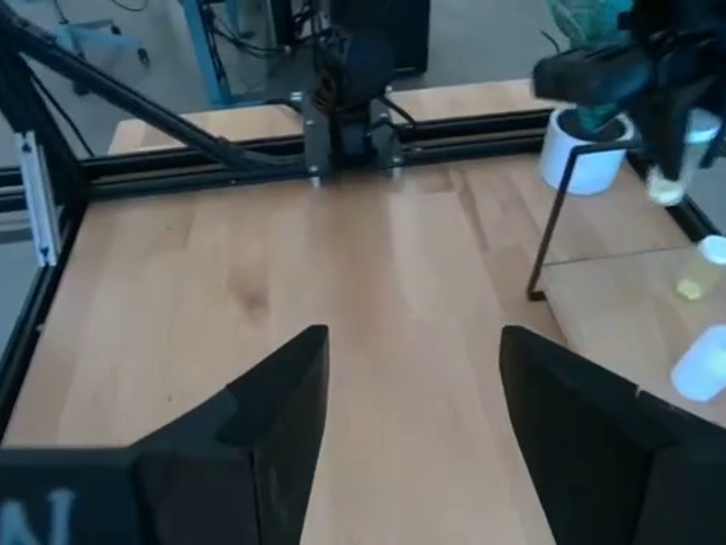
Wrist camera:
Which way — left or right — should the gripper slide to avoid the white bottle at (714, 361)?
left
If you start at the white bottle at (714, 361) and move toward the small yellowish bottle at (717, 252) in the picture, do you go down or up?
up
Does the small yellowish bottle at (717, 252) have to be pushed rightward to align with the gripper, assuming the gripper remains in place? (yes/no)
no
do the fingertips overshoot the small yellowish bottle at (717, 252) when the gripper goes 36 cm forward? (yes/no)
yes
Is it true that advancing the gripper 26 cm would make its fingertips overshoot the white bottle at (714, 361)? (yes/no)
yes
